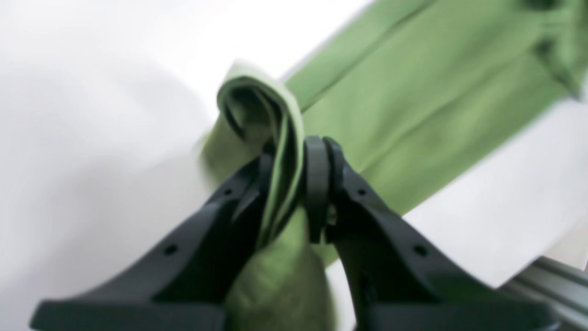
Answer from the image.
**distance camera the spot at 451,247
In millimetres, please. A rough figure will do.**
237

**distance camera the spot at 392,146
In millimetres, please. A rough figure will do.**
203

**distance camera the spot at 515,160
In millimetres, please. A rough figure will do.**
232

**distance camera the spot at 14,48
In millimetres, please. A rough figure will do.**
166

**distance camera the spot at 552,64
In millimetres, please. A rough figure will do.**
227

